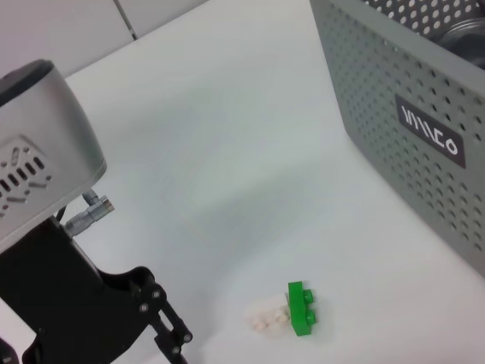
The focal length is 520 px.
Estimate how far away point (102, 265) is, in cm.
44.7
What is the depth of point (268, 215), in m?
0.41
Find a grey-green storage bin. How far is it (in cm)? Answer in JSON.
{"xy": [411, 98], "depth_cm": 27.4}
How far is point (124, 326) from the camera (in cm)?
26.7
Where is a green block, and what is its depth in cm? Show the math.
Location: (303, 317)
Edge pixels: (298, 282), (305, 334)
Apparent span = sqrt((305 - 298)**2 + (334 - 282)**2) = 52 px
Actual span ~ 3.3 cm
Distance from the camera = focal length * actual span / apparent span = 520 * 3.3 / 52 = 33.0 cm
